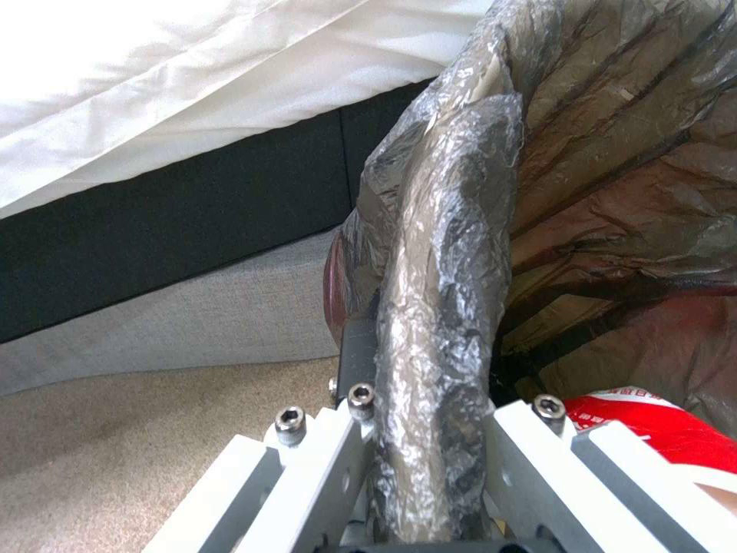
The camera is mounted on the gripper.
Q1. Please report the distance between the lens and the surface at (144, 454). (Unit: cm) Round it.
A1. roughly 52 cm

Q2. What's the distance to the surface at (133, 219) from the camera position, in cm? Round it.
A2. roughly 42 cm

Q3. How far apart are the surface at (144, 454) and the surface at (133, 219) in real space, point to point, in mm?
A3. roughly 259 mm

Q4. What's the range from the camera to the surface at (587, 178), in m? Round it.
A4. roughly 0.19 m

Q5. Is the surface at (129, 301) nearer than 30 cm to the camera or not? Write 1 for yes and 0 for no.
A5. 0

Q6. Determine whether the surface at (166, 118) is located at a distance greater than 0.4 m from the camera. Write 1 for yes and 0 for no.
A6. 0

